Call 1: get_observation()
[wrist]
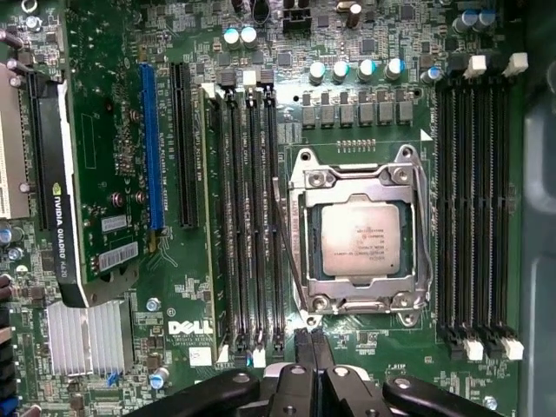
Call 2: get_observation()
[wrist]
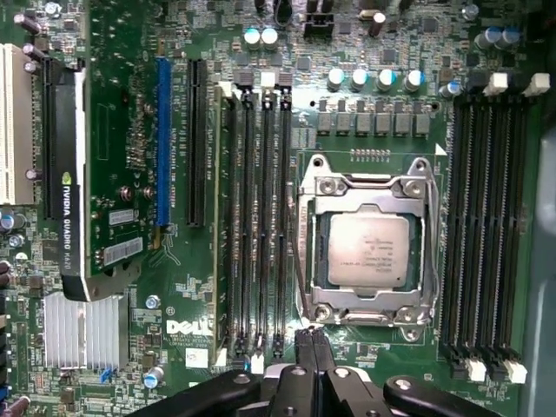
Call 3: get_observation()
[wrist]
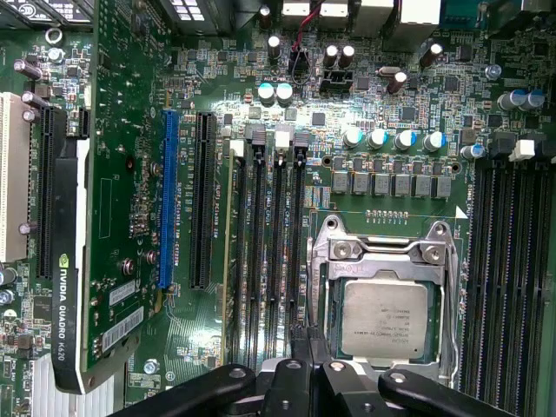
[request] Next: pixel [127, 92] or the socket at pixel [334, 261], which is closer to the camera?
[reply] Pixel [127, 92]
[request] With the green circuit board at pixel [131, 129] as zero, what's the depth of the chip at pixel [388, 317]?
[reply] Around 3.8 centimeters
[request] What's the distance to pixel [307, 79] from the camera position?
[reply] Around 17.7 centimeters
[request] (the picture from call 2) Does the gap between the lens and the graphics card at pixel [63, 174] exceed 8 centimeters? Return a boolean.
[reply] True
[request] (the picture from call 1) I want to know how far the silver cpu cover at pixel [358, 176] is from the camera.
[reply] Around 18.7 centimeters
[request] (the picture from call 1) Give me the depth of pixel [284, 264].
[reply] Around 19.6 centimeters
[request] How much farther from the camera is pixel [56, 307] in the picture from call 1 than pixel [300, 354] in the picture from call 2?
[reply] 5.7 centimeters
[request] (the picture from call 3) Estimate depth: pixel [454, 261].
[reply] Around 17.7 centimeters
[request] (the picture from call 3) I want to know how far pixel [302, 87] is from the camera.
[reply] Around 17.8 centimeters
